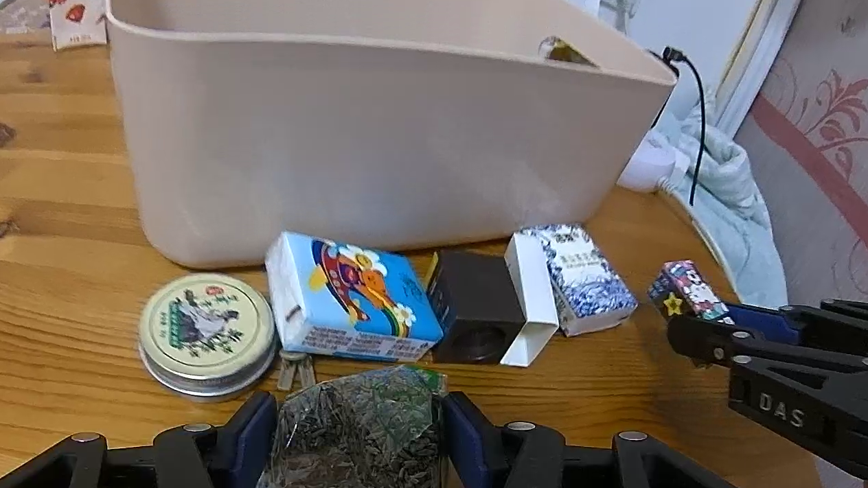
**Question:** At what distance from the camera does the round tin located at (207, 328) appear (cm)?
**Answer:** Depth: 18.8 centimeters.

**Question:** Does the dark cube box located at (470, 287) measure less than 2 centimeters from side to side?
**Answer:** No

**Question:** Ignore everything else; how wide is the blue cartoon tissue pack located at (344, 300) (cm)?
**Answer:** 6.8 centimeters, roughly.

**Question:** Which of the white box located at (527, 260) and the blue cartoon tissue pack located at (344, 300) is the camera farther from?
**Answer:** The farther one is the white box.

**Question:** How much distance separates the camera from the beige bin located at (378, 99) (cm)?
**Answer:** Roughly 17.2 centimeters from the viewpoint.

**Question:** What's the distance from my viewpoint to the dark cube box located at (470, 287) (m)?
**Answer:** Somewhere near 0.215 meters.

